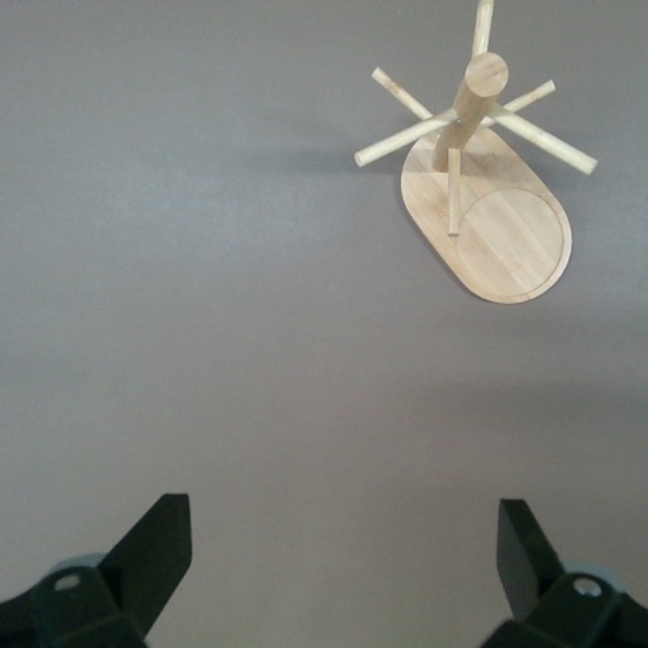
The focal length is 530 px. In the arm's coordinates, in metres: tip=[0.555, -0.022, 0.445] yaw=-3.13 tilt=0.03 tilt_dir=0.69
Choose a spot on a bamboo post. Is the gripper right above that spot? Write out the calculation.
Bamboo post: pixel (486, 74)
Spot straight below the gripper: (378, 342)
Gap right in the picture ≈ 0.071 m
Gap up in the picture ≈ 0.192 m
Picture right, in the arm's axes = (cos(yaw), sin(yaw)) = (cos(-3.13), sin(-3.13)) = (-1.000, -0.012)
Picture up, in the arm's axes = (-sin(yaw), cos(yaw)) = (0.012, -1.000)
Move = gap right · picture right + gap up · picture up = 0.071 · (-1.000, -0.012) + 0.192 · (0.012, -1.000) = (-0.069, -0.193) m
Goal = tip + move = (0.555, -0.022) + (-0.069, -0.193) = (0.486, -0.215) m
Distance to move = √((-0.069)² + (-0.193)²) = 0.205 m
Lined up (within 0.02 m)? 0.205 ≥ 0.02, so no
